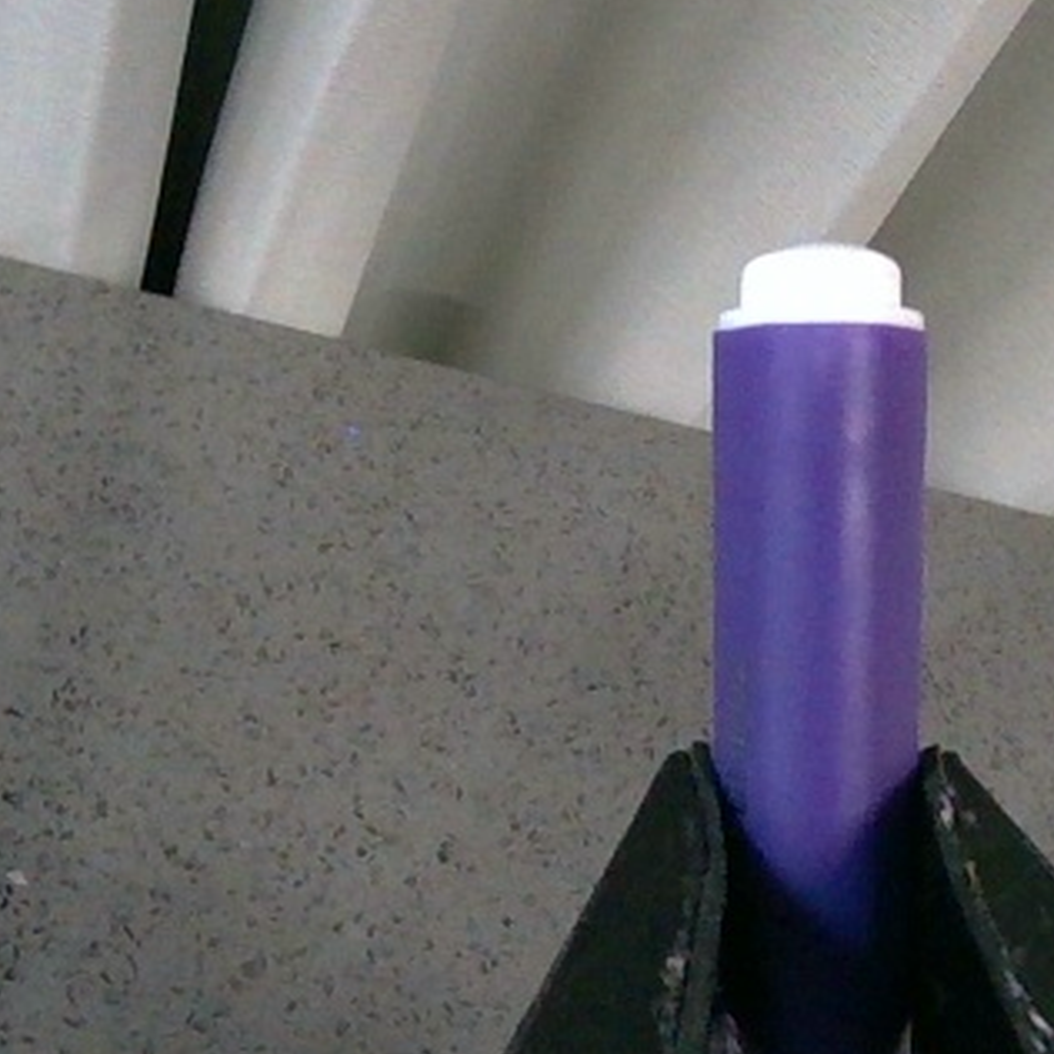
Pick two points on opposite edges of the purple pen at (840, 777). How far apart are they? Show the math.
True size ≈ 1.3 cm
Endpoints: (718, 774), (911, 779)
Apparent size = sqrt((911 - 718)^2 + (779 - 774)^2) = 193 px
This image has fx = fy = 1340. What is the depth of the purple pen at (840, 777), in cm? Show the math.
Distance from the camera = focal length * true size / apparent size = 1340 * 1.3 / 193 = 9.0 cm
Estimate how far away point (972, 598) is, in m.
0.424
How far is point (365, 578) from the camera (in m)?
0.311
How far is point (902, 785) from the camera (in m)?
0.090
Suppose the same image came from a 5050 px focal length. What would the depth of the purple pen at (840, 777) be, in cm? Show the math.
Distance from the camera = focal length * true size / apparent size = 5050 * 1.3 / 193 = 34.0 cm
